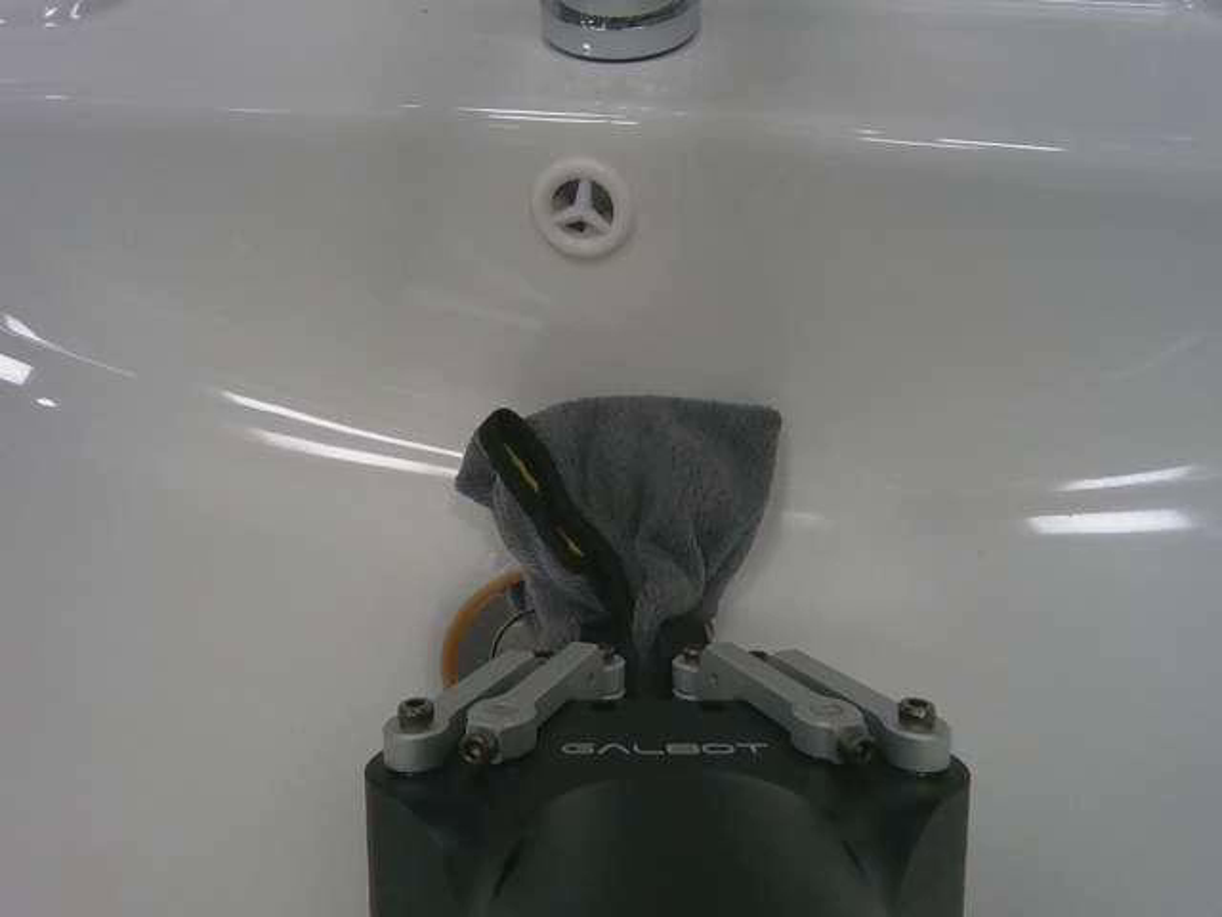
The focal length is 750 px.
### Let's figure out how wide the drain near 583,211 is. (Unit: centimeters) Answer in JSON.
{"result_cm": 2.8}

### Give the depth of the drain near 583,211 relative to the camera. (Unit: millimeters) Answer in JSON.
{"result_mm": 213}

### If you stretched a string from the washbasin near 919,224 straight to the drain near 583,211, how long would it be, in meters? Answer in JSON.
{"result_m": 0.092}

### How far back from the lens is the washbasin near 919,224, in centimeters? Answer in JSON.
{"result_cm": 19.8}

